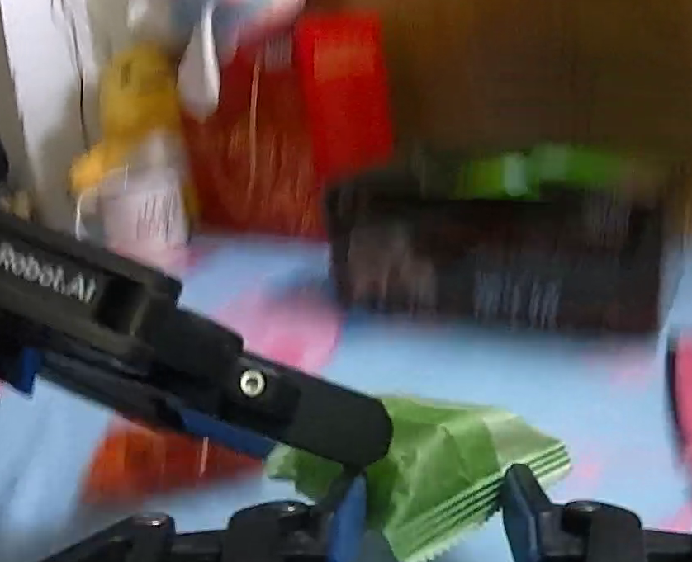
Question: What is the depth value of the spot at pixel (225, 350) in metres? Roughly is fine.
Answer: 0.13

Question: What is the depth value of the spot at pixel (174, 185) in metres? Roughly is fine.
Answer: 0.62

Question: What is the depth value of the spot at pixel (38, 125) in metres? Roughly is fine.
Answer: 0.83

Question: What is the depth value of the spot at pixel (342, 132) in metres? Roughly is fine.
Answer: 0.54

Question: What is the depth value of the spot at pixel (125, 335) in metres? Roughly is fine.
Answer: 0.11

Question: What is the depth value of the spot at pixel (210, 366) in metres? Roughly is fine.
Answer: 0.13

